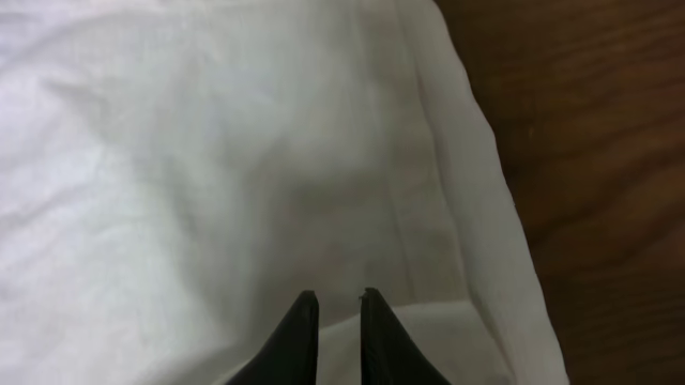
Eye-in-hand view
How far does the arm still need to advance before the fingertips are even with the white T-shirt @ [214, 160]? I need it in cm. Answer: The white T-shirt @ [214, 160] is 5.6 centimeters ahead.
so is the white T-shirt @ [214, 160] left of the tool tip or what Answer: Yes.
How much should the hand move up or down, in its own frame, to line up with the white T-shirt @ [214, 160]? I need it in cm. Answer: The gripper should go 2.6 centimeters up.
